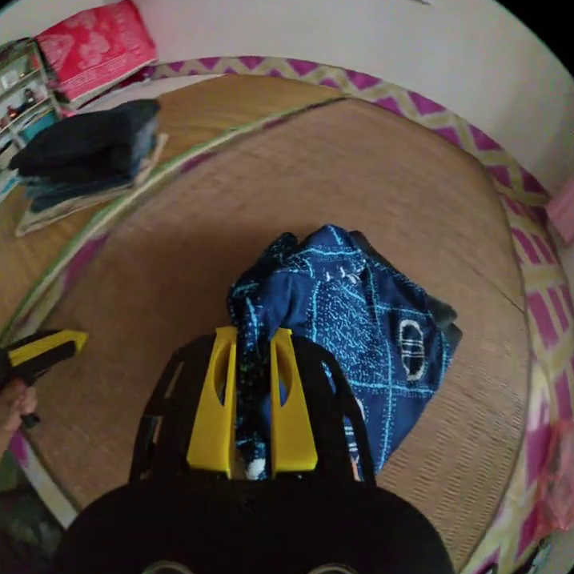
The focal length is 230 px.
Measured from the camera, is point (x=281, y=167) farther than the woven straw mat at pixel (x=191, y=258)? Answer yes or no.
Yes
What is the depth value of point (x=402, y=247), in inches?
Somewhere near 16.3 inches.
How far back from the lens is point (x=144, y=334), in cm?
Estimated at 26.6 centimeters.
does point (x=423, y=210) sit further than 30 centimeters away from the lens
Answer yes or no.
Yes
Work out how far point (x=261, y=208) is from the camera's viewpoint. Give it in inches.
Point (x=261, y=208) sits about 16.4 inches away.
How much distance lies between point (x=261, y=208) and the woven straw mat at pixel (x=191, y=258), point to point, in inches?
Just about 6.4 inches.
